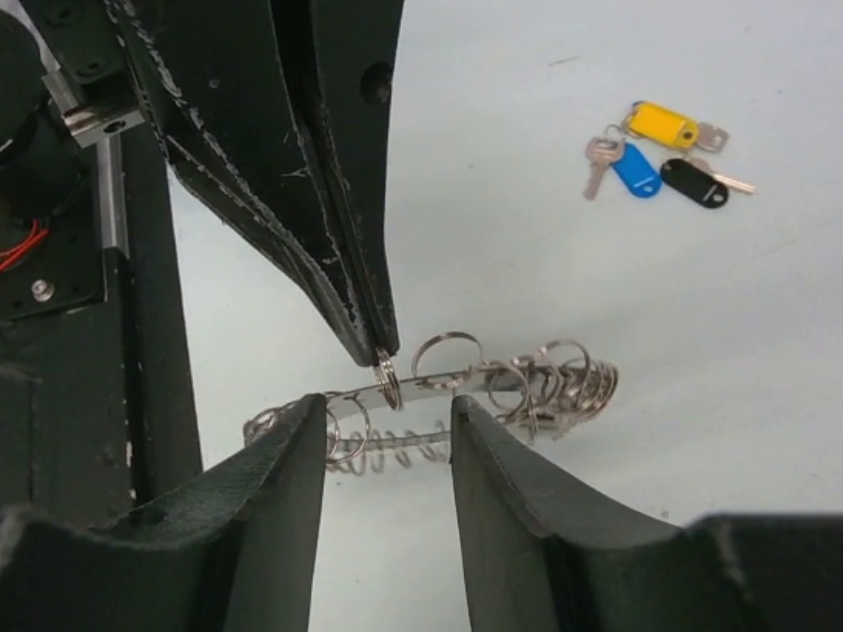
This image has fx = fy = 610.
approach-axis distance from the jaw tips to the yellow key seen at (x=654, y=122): 30cm.
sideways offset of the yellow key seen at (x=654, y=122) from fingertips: 19cm to the right.
